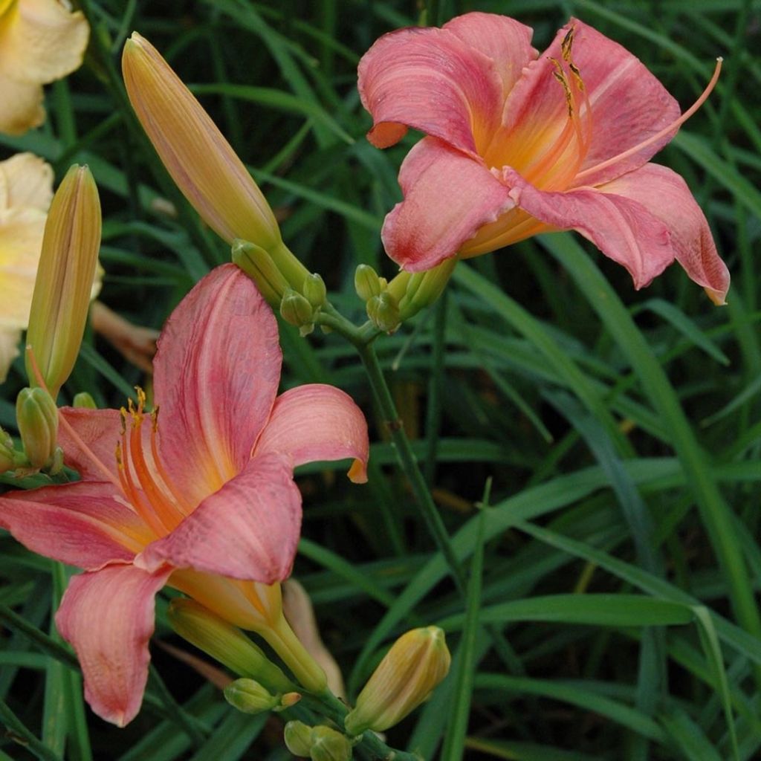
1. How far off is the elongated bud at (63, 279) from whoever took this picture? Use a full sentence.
From where the picture was taken, the elongated bud at (63, 279) is about 440 millimeters away.
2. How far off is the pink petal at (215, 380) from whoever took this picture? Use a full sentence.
From where the picture was taken, the pink petal at (215, 380) is about 441 millimeters away.
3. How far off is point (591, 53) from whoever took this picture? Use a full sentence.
From where the picture was taken, point (591, 53) is about 506 millimeters away.
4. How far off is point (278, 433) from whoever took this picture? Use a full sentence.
From where the picture was taken, point (278, 433) is about 425 millimeters away.
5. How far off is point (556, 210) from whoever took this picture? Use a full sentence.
From where the picture was taken, point (556, 210) is about 430 millimeters away.
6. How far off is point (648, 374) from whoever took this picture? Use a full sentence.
From where the picture was taken, point (648, 374) is about 625 millimeters away.
